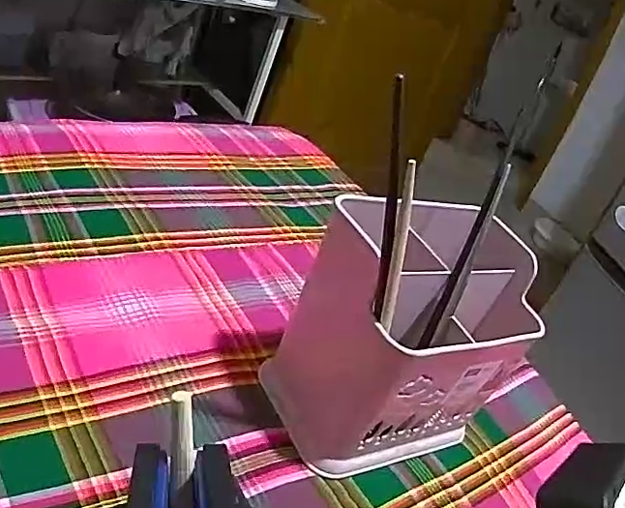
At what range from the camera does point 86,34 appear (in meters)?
1.47

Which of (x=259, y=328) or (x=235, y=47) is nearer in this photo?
(x=259, y=328)

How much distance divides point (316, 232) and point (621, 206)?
89.5cm

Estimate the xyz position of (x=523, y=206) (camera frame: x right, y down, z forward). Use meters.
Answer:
(1.199, -0.278, 3.205)

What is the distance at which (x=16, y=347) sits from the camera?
32.9 cm

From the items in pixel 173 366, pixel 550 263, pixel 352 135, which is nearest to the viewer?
pixel 173 366

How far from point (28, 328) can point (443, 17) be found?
188.1cm

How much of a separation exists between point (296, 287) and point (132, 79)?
1.25 m

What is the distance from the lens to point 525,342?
36.9 cm

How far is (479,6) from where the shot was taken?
77.48 inches

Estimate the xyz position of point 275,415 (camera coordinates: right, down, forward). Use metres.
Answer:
(-0.023, 0.105, 0.377)

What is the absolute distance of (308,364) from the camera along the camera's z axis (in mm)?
364

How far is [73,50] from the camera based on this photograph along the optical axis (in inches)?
57.41

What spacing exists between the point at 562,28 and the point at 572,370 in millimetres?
3364

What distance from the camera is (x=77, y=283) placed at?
0.40 meters

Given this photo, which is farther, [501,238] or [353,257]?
[501,238]

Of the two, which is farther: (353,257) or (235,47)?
(235,47)

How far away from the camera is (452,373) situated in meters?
0.34

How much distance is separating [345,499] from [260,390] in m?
0.10

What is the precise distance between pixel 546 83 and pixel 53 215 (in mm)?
3967

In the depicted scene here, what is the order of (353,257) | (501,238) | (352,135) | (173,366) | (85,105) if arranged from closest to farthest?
(353,257) < (173,366) < (501,238) < (85,105) < (352,135)

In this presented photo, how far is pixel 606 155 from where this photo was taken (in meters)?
2.83

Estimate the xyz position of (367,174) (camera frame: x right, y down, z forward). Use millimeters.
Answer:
(207, -292, 2190)
